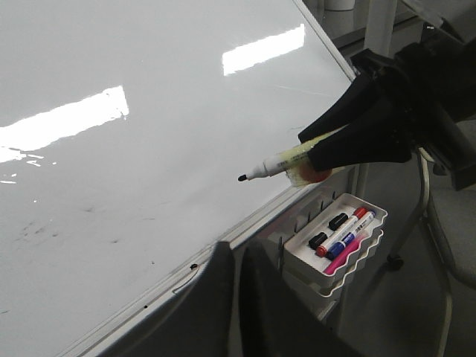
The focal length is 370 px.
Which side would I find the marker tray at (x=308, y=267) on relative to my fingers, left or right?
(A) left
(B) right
B
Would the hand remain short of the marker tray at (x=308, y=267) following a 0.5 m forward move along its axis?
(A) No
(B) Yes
A
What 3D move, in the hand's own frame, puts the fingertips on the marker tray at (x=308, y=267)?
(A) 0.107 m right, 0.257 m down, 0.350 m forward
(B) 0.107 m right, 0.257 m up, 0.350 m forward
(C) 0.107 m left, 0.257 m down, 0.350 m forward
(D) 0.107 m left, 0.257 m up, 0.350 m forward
A
